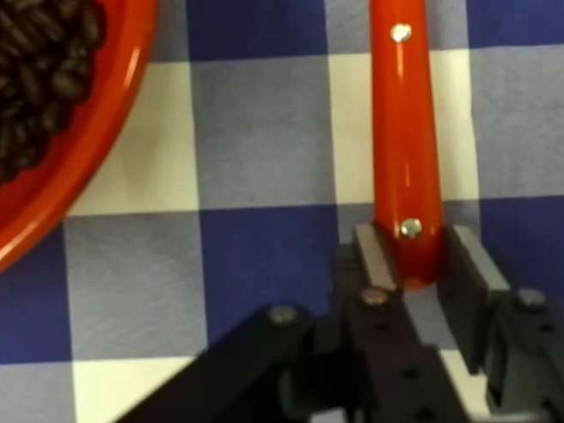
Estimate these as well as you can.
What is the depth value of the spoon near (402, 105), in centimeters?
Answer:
16.3 cm
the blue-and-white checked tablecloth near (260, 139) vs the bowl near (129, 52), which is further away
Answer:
the blue-and-white checked tablecloth
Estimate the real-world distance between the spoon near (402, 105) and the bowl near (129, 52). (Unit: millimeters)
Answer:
71 mm
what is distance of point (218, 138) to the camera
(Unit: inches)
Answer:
7.2 in
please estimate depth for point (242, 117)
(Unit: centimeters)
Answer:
18.3 cm
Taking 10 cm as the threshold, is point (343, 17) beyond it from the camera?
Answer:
yes
